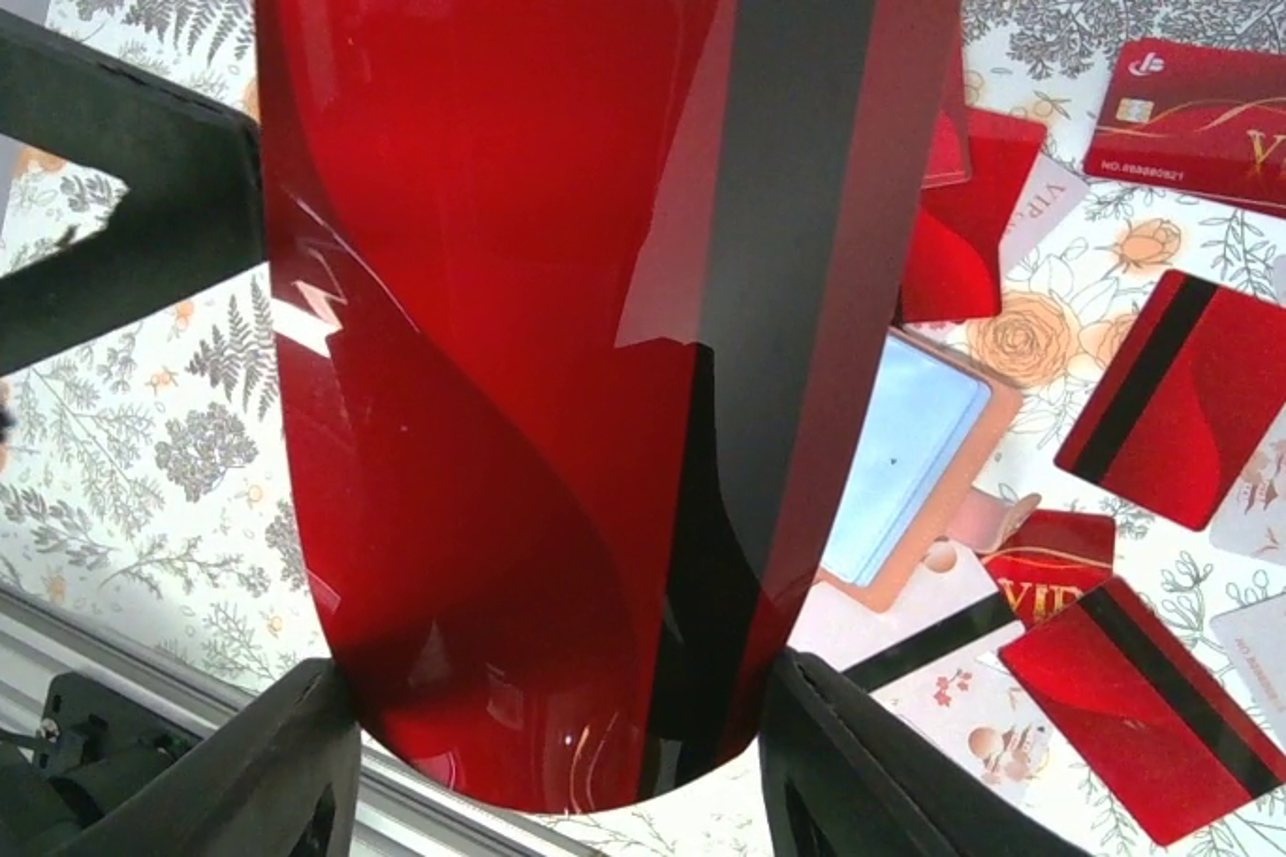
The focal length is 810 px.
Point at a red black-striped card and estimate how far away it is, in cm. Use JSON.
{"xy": [1204, 373], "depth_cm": 29.7}
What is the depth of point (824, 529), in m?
0.08
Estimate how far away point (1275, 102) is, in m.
0.29
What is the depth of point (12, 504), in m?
0.52
